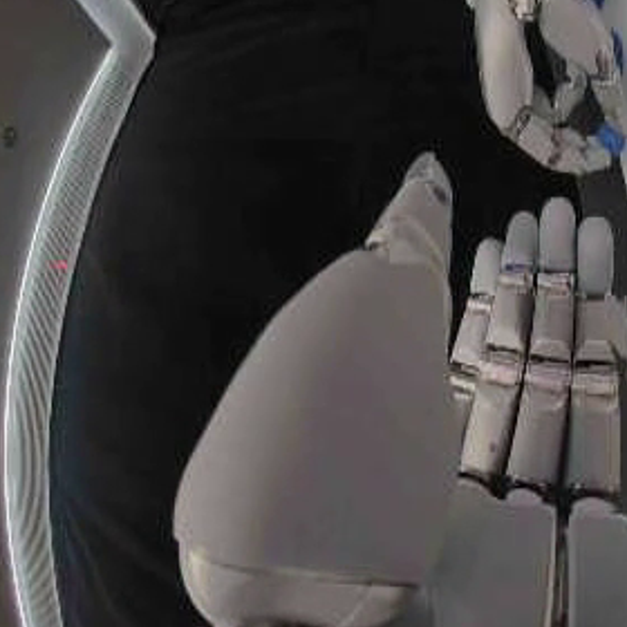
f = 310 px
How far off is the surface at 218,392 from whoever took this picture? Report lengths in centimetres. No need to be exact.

approx. 74cm

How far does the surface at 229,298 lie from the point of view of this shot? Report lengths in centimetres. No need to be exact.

approx. 79cm

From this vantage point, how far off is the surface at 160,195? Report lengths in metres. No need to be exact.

approx. 1.00m

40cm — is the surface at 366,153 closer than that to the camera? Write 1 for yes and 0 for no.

0

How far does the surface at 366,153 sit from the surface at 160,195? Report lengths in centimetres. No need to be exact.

approx. 73cm

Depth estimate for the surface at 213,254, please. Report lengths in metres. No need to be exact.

approx. 0.84m

